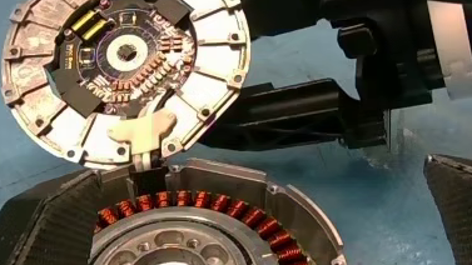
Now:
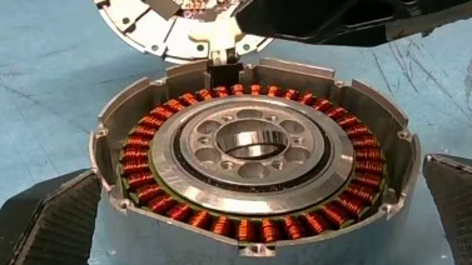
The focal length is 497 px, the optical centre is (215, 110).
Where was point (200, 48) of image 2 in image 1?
[121, 151]
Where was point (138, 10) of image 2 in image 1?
[53, 108]
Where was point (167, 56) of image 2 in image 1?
[85, 162]
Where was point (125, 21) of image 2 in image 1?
[39, 123]
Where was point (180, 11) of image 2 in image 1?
[101, 106]
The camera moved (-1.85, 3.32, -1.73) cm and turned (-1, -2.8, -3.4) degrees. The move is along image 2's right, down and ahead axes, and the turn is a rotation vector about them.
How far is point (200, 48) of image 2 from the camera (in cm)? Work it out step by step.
Same point in image 1: (121, 151)
Lens distortion: small
With the camera's turn undone = (121, 151) rotated by (1, 2.8, 3.4) degrees = (144, 137)
Parallax in y = 137 - 48 = 89 px
Pixels from centre = 137 - 110 = 27 px
Depth = (focal length * move down - pixels from centre * move ahead) / parallax = (497 * 3.32 - 27 * (-1.73)) / 89 = (1650.04 - (-46.71)) / 89 = 1696.75 / 89 = 19.1 cm
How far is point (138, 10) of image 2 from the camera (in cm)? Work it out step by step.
Same point in image 1: (53, 108)
Lens distortion: small
With the camera's turn undone = (53, 108) rotated by (1, 2.8, 3.4) degrees = (80, 91)
Parallax in y = 91 - 10 = 81 px
Pixels from centre = 91 - 110 = -19 px
Depth = (focal length * move down - pixels from centre * move ahead) / parallax = (497 * 3.32 - (-19) * (-1.73)) / 81 = (1650.04 - 32.87) / 81 = 1617.17 / 81 = 20.0 cm
